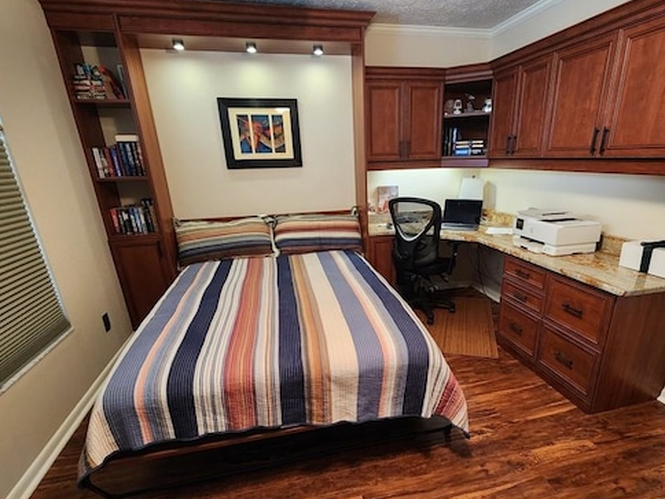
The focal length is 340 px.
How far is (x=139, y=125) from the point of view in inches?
105

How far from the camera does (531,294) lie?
7.21 ft

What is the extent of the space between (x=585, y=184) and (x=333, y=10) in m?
2.30

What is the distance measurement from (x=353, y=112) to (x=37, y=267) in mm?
2591

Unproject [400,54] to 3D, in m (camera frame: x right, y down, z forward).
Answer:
(0.66, -1.82, 3.20)

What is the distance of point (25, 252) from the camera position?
1973 millimetres

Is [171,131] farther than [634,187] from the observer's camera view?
Yes

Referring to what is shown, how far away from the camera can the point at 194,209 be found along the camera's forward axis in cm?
326

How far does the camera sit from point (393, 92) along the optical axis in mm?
3094

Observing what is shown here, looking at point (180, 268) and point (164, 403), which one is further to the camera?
point (180, 268)

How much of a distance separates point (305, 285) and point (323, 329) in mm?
613

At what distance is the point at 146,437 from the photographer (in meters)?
1.44

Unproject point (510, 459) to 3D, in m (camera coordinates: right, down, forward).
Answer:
(0.91, 1.07, 1.59)

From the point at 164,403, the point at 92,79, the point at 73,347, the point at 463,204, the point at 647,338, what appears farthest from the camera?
the point at 463,204

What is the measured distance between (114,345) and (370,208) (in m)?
2.51

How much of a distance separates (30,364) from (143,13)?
7.57 ft

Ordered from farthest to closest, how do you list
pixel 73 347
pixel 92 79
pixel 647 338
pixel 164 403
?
pixel 92 79 > pixel 73 347 > pixel 647 338 > pixel 164 403

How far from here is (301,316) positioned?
6.04 feet

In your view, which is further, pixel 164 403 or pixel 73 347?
pixel 73 347

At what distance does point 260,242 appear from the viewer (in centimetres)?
301

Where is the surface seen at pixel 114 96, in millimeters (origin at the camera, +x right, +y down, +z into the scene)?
(-1566, -1107, 2704)

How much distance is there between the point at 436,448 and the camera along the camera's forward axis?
1.70m

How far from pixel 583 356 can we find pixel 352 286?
1440 millimetres
